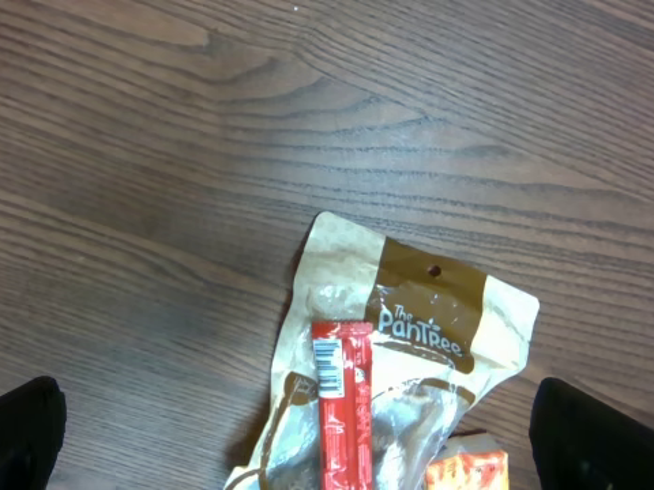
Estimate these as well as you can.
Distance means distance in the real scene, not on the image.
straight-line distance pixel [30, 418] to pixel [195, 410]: 0.210 m.
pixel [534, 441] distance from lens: 0.090 m.
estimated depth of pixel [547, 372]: 0.302 m.
